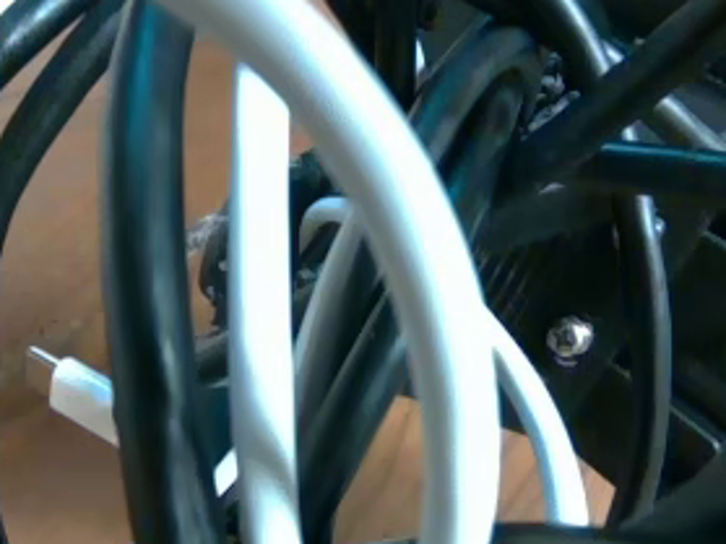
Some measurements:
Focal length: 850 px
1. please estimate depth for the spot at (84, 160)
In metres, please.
0.644 m
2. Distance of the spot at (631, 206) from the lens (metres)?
0.122 m
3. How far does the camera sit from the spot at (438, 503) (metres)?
0.061 m
